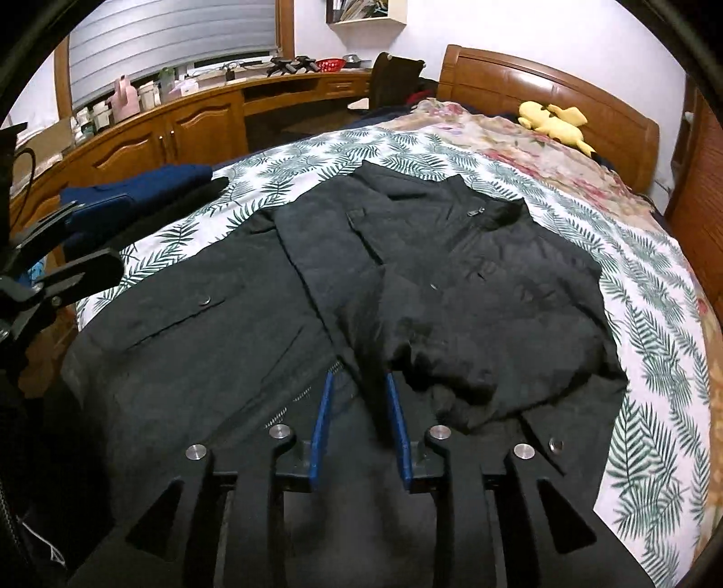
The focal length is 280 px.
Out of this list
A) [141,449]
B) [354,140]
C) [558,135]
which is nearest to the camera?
[141,449]

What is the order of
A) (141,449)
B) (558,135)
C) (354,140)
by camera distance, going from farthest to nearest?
(558,135)
(354,140)
(141,449)

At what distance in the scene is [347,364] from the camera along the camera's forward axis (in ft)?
0.718

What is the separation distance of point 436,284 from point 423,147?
52.3cm

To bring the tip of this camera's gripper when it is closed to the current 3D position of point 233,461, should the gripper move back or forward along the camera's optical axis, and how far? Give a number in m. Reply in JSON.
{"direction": "back", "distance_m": 0.062}

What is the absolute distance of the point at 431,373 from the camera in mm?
164

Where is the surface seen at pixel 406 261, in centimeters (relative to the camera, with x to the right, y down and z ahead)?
(5.0, -4.6, 29.8)

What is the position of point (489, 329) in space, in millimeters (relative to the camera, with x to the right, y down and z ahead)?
(115, 22, 232)

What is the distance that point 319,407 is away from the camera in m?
0.096

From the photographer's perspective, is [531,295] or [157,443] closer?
[157,443]

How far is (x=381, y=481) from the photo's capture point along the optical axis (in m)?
0.162

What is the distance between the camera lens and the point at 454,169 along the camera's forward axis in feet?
1.705

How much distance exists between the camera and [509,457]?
66mm

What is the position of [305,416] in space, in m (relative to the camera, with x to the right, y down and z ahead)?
(-0.018, 0.038, 0.091)

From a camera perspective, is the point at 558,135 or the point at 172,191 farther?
the point at 558,135

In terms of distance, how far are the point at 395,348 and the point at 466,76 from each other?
2.000 m

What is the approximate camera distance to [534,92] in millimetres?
1080

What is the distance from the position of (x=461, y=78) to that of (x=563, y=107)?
2.277 ft

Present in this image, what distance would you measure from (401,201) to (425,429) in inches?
14.63

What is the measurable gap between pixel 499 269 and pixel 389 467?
24.0 centimetres

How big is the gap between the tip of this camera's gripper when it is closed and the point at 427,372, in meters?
0.054

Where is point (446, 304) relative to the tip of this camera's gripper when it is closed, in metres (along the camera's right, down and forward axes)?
(0.080, -0.037, 0.124)

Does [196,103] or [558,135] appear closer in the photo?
[196,103]

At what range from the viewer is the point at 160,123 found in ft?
2.161

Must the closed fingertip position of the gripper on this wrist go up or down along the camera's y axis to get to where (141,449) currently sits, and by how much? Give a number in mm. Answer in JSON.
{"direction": "down", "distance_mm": 73}

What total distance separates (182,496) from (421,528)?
0.502 ft

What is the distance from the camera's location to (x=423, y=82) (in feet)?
4.507
